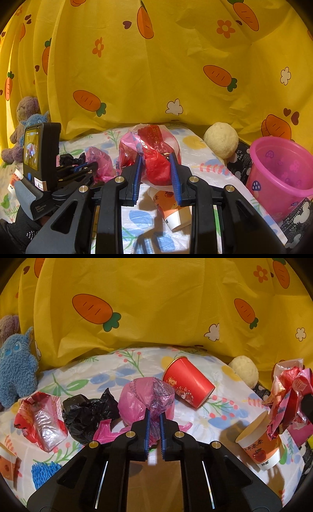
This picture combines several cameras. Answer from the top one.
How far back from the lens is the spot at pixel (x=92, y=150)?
22.6 centimeters
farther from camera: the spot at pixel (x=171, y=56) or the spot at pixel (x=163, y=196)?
the spot at pixel (x=171, y=56)
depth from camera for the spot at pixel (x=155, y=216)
17.3 centimeters
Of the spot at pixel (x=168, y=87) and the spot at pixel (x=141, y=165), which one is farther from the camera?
the spot at pixel (x=168, y=87)
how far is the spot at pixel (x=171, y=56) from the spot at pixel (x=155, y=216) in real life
45.7 centimeters
